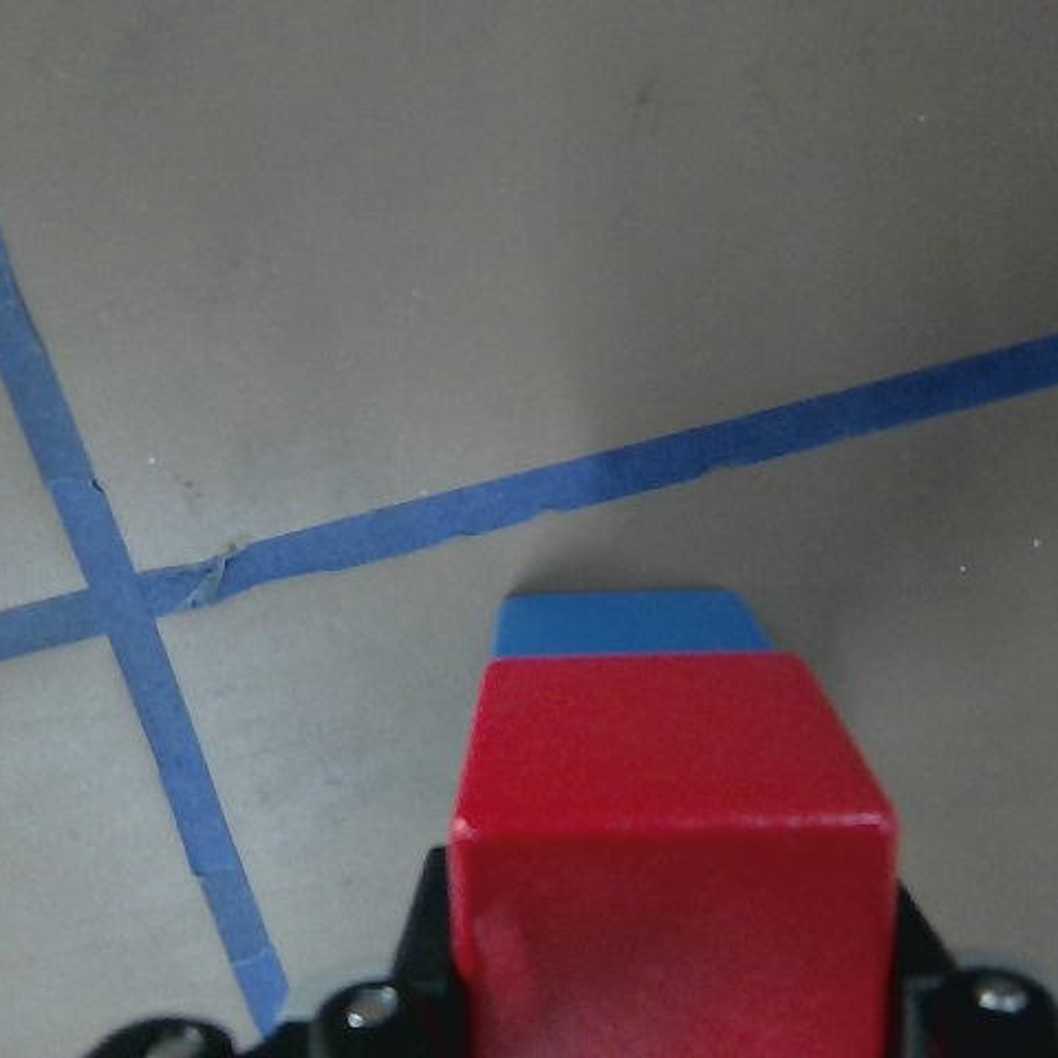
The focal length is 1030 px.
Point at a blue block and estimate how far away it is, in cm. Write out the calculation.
Location: (627, 622)
Endpoints: (496, 625), (754, 619)
Size in the image = sqrt((754 - 496)^2 + (625 - 619)^2) = 258 px
Physical size: about 4.9 cm
Depth = focal length * physical size / size in the image = 1030 * 4.9 / 258 = 19.6 cm
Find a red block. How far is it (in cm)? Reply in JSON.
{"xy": [671, 858], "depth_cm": 11.5}
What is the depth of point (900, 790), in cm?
22.4
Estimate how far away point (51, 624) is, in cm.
20.7
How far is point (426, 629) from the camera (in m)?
0.21
